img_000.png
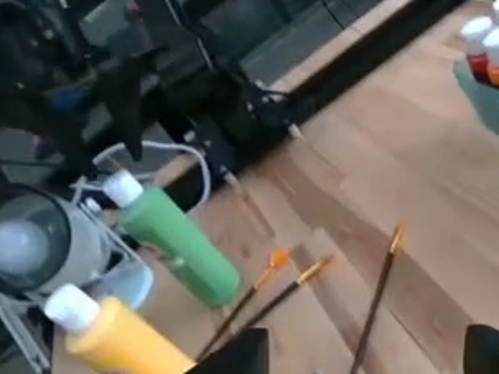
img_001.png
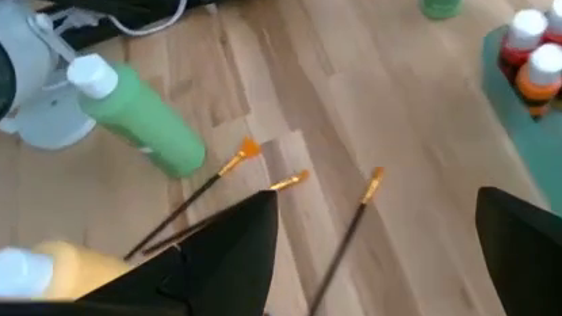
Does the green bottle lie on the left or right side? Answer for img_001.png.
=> left
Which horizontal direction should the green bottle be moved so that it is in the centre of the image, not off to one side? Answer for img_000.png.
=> right
